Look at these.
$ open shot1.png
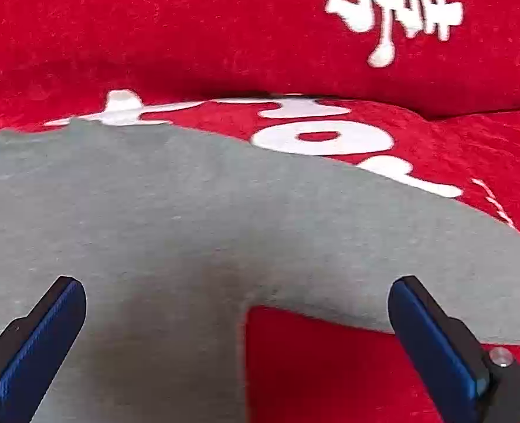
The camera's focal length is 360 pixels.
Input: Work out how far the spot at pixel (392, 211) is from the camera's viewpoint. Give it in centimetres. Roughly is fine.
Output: Somewhere near 26 centimetres.
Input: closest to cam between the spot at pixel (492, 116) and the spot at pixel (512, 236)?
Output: Going with the spot at pixel (512, 236).
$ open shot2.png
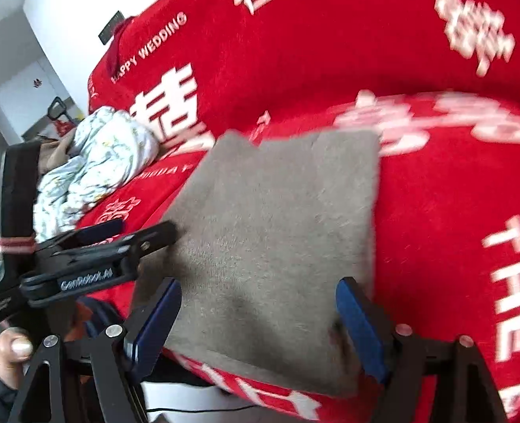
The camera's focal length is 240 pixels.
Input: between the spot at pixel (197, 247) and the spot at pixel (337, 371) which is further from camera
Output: My answer is the spot at pixel (197, 247).
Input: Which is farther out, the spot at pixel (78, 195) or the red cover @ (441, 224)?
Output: The spot at pixel (78, 195) lies farther out.
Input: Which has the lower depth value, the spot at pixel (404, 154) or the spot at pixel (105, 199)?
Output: The closer one is the spot at pixel (404, 154).
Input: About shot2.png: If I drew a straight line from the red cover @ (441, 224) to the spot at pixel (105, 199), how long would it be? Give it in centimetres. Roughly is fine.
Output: About 83 centimetres apart.
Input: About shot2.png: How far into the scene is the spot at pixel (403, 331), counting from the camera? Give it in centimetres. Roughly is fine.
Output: Its depth is about 7 centimetres.
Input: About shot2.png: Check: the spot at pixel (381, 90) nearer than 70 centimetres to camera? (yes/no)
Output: yes
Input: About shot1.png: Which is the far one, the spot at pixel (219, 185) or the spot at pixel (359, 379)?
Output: Farther: the spot at pixel (219, 185)
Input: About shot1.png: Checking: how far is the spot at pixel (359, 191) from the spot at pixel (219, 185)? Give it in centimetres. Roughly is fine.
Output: About 11 centimetres apart.
